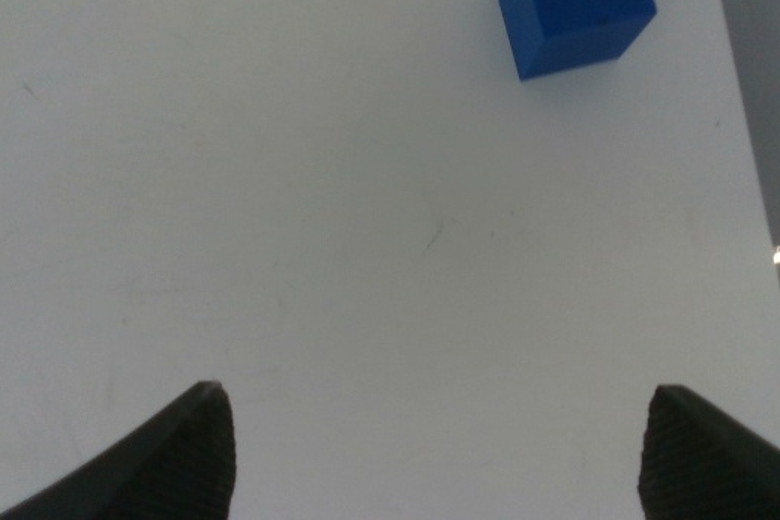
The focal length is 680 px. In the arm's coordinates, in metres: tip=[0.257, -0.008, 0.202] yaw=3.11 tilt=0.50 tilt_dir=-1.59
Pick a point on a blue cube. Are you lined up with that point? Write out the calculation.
Blue cube: pixel (573, 17)
Where the gripper would land: (420, 378)
Gap right in the picture: about 0.060 m
Gap up in the picture: about 0.150 m
Picture right, in the arm's axes = (cos(yaw), sin(yaw)) = (cos(3.11), sin(3.11)) = (-1.000, 0.032)
Picture up, in the arm's axes = (-sin(yaw), cos(yaw)) = (-0.032, -1.000)
Move = gap right * picture right + gap up * picture up = 0.060 * (-1.000, 0.032) + 0.150 * (-0.032, -1.000) = (-0.065, -0.148) m
Target = tip + move = (0.257, -0.008) + (-0.065, -0.148) = (0.192, -0.156) m
Distance to move = sqrt((-0.065)^2 + (-0.148)^2) = 0.162 m
Lined up (within 0.02 m)? 0.162 >= 0.02, so no
